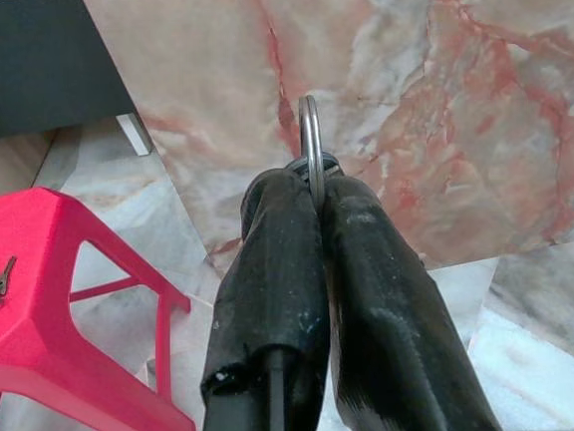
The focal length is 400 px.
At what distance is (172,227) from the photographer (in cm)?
110.7

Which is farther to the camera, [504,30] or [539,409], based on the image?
[539,409]

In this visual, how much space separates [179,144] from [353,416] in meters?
0.377

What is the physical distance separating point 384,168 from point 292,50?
0.179 meters

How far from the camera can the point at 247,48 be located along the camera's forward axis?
0.345 metres

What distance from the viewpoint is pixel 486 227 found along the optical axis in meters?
0.562

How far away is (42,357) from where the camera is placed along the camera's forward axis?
1.509 feet

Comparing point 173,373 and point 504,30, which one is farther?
point 173,373

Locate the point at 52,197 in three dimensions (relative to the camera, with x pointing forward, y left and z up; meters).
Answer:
(0.570, 0.336, 0.027)

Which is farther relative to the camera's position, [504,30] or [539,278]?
[539,278]

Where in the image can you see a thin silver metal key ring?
[312,143]

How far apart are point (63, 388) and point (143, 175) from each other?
877mm

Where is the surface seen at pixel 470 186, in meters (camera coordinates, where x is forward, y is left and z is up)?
(0.496, -0.234, 0.038)

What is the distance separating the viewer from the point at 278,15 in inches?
12.93

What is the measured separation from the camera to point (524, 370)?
2.424 ft

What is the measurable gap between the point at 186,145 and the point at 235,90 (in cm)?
8.1

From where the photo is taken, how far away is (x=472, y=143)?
447 mm

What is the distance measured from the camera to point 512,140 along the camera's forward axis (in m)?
0.451
